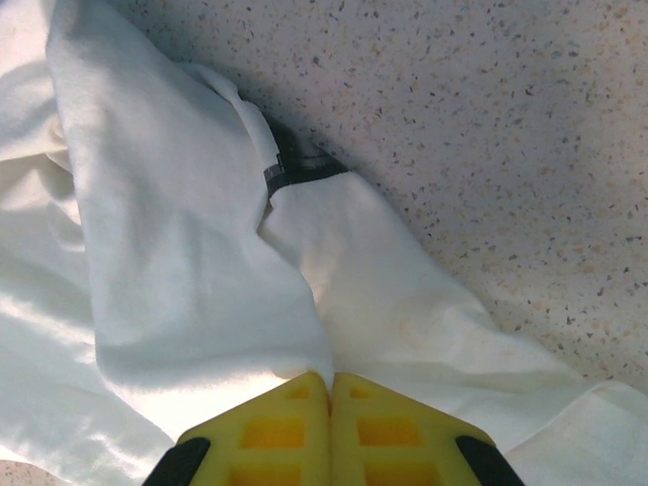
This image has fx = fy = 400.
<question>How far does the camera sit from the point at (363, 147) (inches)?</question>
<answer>7.4</answer>
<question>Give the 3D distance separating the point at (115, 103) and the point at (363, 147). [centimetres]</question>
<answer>11.0</answer>
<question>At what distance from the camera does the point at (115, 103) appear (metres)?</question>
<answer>0.167</answer>
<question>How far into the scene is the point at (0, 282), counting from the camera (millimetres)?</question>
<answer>231</answer>
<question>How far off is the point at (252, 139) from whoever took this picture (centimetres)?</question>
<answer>17.6</answer>
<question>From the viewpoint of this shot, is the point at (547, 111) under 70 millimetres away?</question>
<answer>no</answer>
